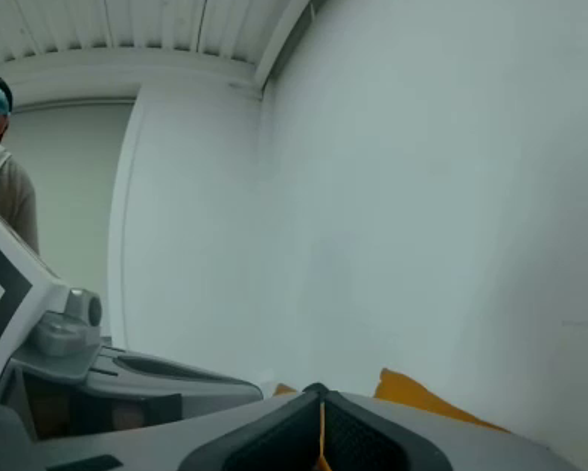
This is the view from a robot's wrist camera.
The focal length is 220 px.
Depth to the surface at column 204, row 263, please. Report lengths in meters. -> It's roughly 1.375 meters from the lens.
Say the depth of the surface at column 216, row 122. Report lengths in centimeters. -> Somewhere near 157.9 centimeters.
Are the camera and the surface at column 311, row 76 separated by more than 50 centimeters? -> yes
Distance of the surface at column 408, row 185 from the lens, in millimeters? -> Approximately 502 millimeters.
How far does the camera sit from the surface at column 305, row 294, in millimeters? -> The depth is 913 millimeters.
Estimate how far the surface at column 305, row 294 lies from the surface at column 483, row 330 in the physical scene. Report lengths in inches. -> Around 27.3 inches.
